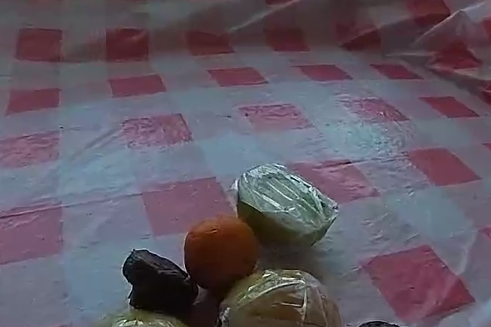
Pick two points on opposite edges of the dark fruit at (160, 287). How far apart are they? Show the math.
Actual size ≈ 3.8 cm
Edges: (122, 271), (194, 301)
Size in the image = sqrt((194 - 122)^2 + (301 - 271)^2) = 78 px
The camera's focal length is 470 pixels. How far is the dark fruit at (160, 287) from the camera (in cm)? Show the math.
Depth = focal length * actual size / size in the image = 470 * 3.8 / 78 = 22.9 cm
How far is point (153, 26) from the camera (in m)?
0.562
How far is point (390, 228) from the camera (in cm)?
31.1
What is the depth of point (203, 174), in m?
0.346
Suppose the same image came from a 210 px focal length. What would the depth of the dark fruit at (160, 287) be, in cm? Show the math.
Depth = focal length * actual size / size in the image = 210 * 3.8 / 78 = 10.2 cm
